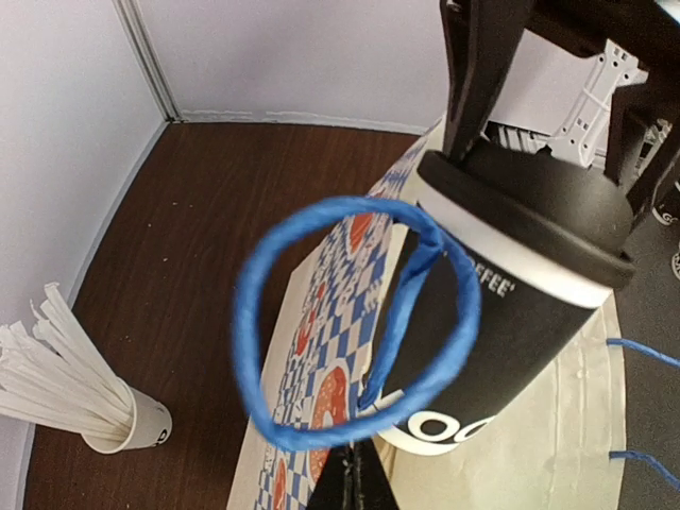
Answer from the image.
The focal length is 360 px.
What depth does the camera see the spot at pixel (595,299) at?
The camera is 8.8 cm from the spot at pixel (595,299).
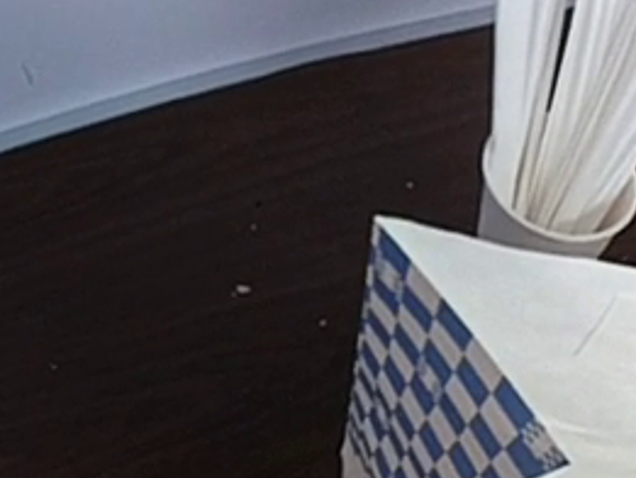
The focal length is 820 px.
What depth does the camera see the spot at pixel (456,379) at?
The camera is 20.1 cm from the spot at pixel (456,379).
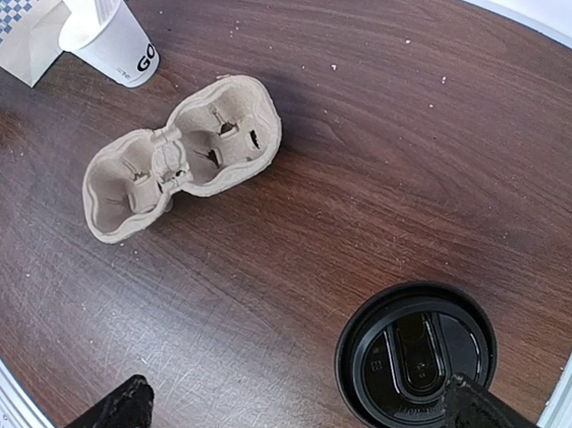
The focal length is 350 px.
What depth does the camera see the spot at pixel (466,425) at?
The camera is 7.5 cm from the spot at pixel (466,425).
